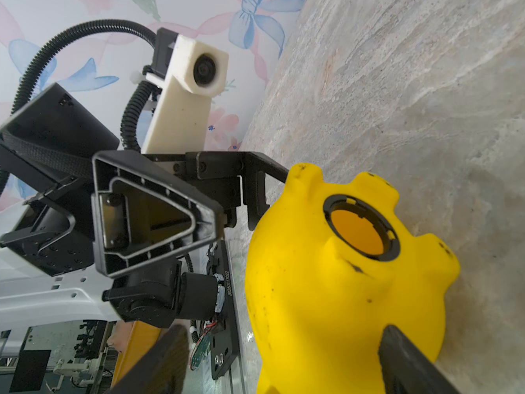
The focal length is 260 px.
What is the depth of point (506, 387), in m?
0.119
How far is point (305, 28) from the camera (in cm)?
42.8
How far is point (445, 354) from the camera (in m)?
0.142
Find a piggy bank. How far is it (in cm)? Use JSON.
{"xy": [343, 275], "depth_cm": 10.4}
